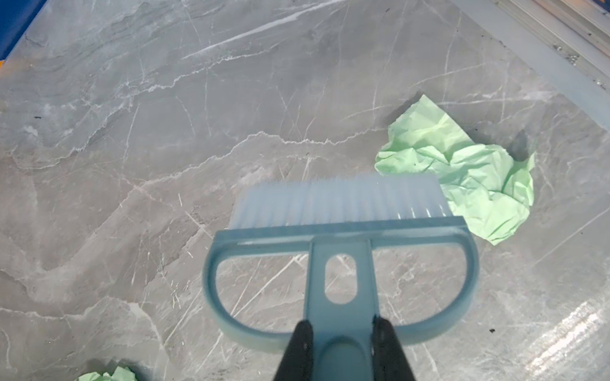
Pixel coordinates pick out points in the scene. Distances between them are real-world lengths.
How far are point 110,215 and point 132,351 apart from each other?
122 mm

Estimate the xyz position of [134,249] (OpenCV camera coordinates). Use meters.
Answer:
(-0.160, 0.051, 0.337)

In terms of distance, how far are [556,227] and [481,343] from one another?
9.0 cm

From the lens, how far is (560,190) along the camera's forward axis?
0.651 ft

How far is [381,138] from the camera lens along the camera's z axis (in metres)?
0.245

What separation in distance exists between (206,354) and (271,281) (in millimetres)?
85

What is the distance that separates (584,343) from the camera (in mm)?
195

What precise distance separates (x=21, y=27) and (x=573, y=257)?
620 mm

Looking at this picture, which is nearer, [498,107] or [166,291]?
[498,107]

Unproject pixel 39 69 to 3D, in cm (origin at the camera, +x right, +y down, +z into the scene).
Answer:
(-30.1, -13.3, 39.7)

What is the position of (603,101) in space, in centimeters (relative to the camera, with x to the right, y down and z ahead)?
(21.0, -5.8, 19.7)

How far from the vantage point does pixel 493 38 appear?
0.695 feet

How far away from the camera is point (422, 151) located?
209 mm

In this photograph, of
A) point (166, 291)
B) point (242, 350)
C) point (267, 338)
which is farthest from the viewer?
point (166, 291)

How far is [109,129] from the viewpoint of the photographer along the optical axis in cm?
35.3

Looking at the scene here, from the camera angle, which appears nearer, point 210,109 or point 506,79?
point 506,79

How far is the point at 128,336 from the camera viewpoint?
338 millimetres

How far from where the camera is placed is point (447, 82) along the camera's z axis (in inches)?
8.85

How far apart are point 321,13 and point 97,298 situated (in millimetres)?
333

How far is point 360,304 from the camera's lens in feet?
0.303

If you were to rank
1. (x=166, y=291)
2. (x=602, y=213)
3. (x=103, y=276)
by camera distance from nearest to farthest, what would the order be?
(x=602, y=213) < (x=166, y=291) < (x=103, y=276)

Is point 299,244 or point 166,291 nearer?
point 299,244

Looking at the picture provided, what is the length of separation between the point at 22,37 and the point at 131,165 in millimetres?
236
